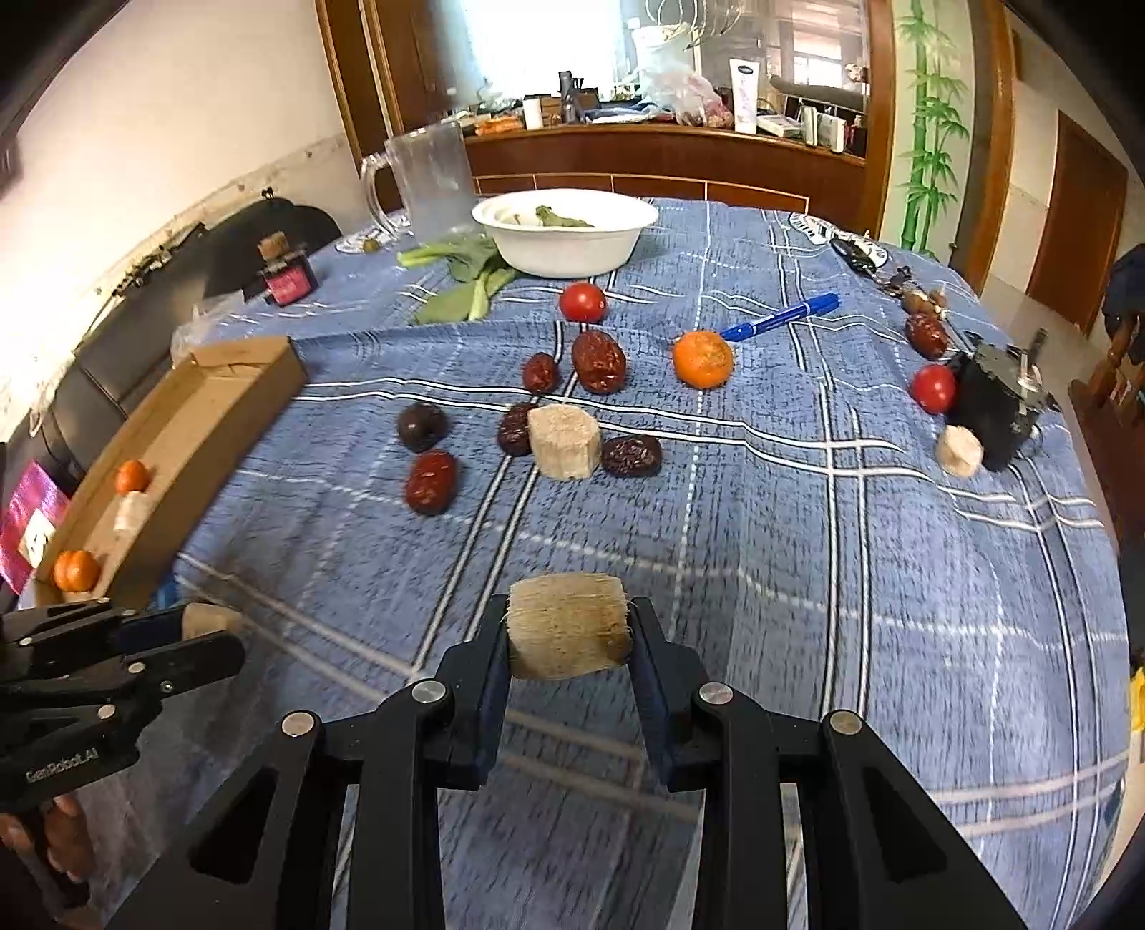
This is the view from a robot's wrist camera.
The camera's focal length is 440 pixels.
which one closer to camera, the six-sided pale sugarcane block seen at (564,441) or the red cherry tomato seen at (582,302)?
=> the six-sided pale sugarcane block
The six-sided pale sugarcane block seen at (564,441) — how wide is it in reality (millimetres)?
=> 30 millimetres
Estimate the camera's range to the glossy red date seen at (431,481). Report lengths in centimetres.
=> 18.7 centimetres
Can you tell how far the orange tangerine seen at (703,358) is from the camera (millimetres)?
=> 210 millimetres
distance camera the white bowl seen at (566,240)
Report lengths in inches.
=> 10.9 inches
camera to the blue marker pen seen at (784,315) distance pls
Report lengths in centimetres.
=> 25.9 centimetres
